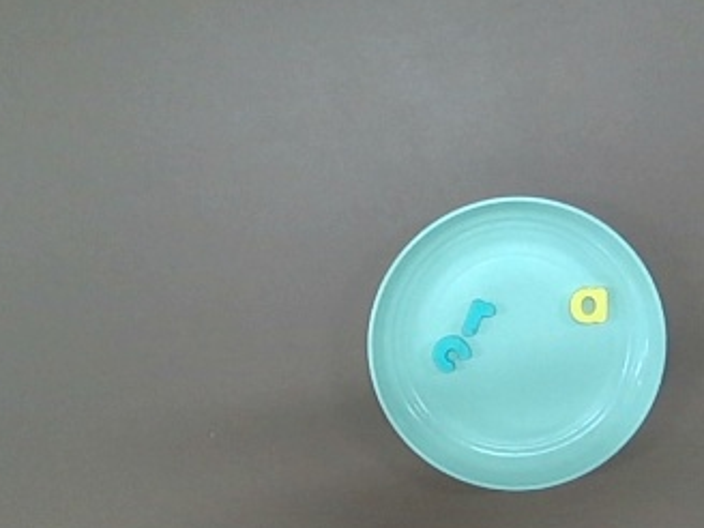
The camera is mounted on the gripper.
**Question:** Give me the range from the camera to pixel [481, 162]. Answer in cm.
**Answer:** 55.9

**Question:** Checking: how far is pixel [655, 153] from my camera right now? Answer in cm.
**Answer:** 54.5

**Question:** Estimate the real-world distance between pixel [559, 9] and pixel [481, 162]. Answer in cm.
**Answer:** 11.1

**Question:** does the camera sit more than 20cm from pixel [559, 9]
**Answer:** Yes.

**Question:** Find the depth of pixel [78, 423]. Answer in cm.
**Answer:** 60.3

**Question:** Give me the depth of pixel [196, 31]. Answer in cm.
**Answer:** 57.5

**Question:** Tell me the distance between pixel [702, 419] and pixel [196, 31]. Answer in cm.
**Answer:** 43.3

